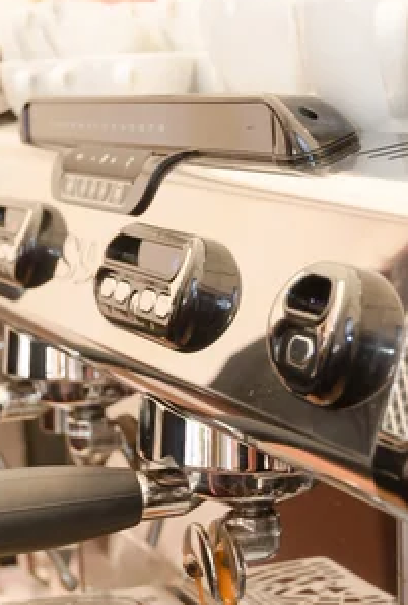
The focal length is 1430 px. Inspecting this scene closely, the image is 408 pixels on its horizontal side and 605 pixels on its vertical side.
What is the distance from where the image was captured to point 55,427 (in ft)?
3.42

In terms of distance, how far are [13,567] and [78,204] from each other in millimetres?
900

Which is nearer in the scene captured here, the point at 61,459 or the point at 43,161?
the point at 43,161

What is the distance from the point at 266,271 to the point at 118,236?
0.17m

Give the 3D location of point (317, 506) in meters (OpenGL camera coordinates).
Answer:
(0.08, -0.15, -1.06)

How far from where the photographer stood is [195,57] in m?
0.97

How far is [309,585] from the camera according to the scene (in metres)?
0.98

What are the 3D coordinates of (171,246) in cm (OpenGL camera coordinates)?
(-1, 2, -62)

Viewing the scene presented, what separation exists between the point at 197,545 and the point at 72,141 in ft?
0.99

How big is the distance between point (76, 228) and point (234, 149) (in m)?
0.16

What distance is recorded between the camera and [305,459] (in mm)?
498

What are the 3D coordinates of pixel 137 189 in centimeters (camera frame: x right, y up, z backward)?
(-3, 6, -72)

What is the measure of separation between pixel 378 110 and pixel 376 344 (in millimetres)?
217

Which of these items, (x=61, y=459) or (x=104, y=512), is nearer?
(x=104, y=512)

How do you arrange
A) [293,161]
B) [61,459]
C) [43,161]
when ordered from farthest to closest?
[61,459], [43,161], [293,161]

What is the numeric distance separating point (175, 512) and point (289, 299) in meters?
0.27

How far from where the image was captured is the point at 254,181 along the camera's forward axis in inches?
23.7

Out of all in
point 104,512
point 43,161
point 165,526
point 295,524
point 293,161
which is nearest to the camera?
point 293,161

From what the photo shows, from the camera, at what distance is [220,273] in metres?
0.57

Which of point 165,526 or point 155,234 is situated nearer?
point 155,234

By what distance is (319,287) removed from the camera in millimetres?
481

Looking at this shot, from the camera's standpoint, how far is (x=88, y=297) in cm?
76

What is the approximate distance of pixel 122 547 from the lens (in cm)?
139
